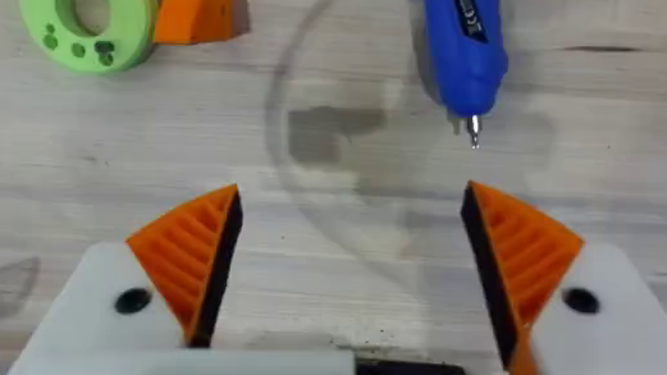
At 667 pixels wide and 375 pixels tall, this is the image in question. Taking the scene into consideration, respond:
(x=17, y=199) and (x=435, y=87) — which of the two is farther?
(x=17, y=199)

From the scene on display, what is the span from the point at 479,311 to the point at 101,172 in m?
0.329

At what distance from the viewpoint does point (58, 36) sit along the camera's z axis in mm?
320

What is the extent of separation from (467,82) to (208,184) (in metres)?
0.211

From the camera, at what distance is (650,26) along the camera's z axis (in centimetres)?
31.4

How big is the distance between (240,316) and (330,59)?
23.3 centimetres

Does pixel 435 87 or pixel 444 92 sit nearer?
pixel 444 92

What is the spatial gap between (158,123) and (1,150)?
0.424ft

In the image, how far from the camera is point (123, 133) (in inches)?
14.27

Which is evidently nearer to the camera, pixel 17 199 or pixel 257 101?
pixel 257 101

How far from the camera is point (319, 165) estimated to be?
36.2 centimetres

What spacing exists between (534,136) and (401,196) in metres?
0.109

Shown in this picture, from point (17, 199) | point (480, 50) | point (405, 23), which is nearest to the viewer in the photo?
point (480, 50)

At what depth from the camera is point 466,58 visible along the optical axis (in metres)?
0.286

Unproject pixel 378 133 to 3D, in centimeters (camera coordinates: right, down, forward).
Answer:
(3.4, -4.1, 35.0)

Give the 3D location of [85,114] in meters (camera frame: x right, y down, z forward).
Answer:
(-0.188, -0.056, 0.359)

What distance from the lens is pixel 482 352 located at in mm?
410

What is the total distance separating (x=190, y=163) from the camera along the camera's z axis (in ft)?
1.205

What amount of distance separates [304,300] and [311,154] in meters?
0.130

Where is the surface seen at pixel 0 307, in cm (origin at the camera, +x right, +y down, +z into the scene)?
(-29.5, 10.7, 42.5)

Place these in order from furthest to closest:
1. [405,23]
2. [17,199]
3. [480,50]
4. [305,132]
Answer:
[17,199] → [305,132] → [405,23] → [480,50]

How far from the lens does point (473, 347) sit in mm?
409

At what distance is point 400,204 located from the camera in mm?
368
